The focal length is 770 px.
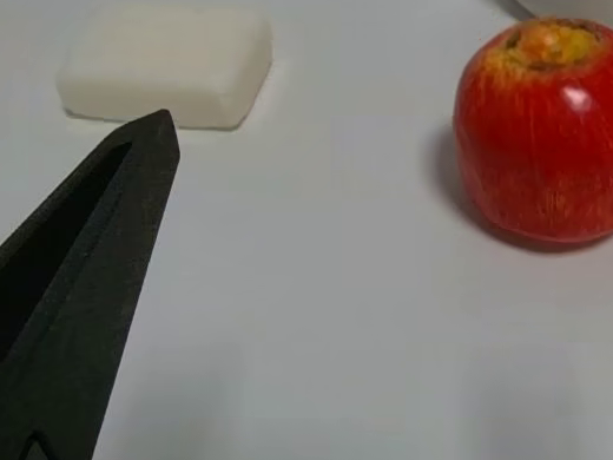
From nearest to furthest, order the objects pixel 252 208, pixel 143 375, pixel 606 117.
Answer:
pixel 606 117 < pixel 143 375 < pixel 252 208

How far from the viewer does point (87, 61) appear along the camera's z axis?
0.35 metres

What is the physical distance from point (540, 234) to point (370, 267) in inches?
2.51

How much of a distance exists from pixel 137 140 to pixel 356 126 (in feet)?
0.77

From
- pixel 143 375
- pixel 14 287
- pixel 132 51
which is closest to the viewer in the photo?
pixel 14 287

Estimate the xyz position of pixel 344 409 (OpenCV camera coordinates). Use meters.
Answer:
(0.013, 0.057, 0.249)

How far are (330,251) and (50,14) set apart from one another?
0.801 ft

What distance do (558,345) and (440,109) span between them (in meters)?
0.14

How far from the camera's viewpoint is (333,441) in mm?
242

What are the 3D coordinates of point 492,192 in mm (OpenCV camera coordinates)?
(67, -13, 272)

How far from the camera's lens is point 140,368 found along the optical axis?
10.62 inches

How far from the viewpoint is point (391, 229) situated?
0.30 m

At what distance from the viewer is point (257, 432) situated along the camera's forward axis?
9.73 inches

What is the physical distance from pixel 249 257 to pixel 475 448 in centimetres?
11.2

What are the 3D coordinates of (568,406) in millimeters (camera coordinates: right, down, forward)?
(83, 56, 238)

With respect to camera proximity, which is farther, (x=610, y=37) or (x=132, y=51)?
(x=132, y=51)

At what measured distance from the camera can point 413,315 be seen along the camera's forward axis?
270 millimetres

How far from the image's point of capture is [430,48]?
38.2cm

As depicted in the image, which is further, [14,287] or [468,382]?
[468,382]

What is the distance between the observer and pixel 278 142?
0.34 m

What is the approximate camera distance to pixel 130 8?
0.38 meters

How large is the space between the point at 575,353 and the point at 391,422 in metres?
0.07
